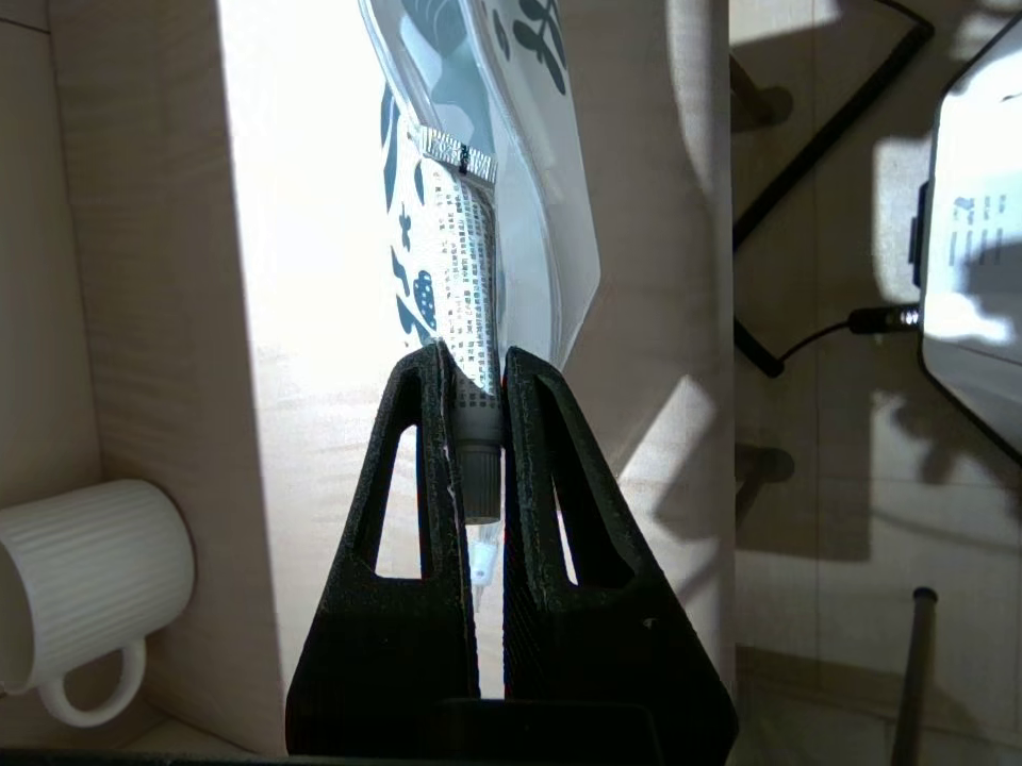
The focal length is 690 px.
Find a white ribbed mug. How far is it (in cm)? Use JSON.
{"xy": [75, 562], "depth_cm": 34.3}
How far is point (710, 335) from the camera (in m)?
0.25
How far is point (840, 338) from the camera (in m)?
0.85
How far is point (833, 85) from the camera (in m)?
0.81
